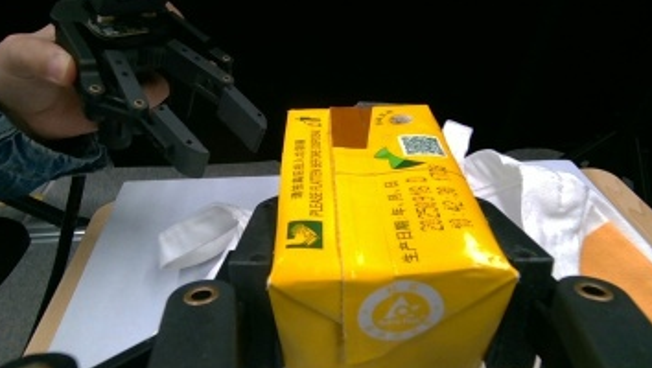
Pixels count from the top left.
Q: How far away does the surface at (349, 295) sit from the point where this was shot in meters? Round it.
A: 0.06 m
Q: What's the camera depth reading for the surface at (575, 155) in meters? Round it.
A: 1.29 m
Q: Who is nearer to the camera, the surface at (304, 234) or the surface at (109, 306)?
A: The surface at (304, 234)
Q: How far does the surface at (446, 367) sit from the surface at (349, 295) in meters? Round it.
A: 0.03 m
